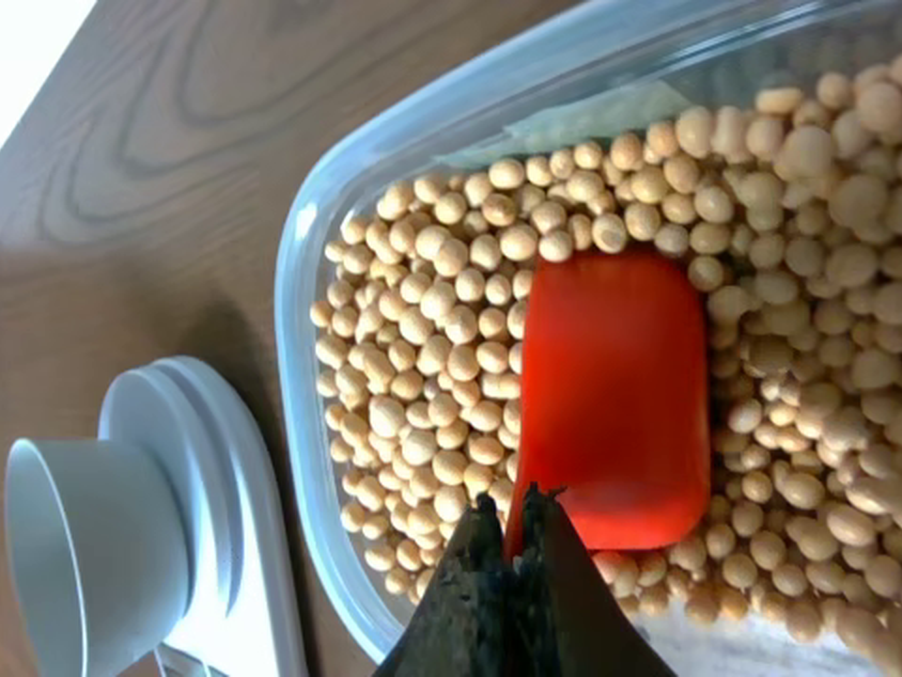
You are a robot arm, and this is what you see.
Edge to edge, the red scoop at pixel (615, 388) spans 1.3 in.
